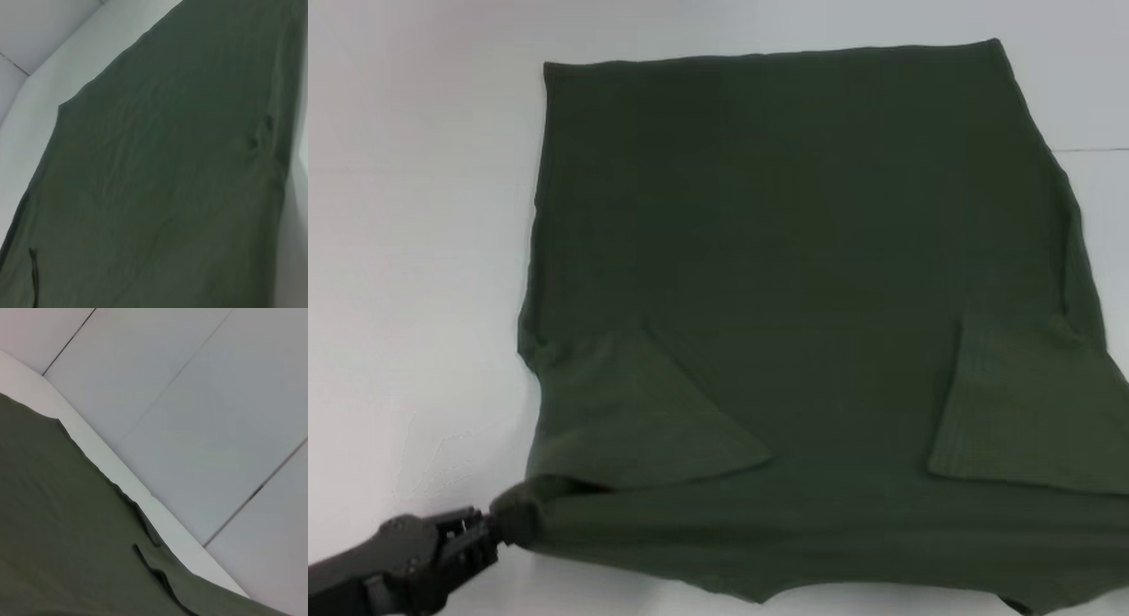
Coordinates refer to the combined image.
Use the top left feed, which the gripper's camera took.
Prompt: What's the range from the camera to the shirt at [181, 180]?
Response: 43.7 centimetres

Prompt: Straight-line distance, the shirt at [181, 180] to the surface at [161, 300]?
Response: 12.2 centimetres

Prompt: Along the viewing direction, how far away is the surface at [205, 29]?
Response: 60.8 centimetres

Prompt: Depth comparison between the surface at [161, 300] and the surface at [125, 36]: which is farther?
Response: the surface at [125, 36]

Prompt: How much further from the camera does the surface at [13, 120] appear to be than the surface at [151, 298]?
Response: 87.6 centimetres

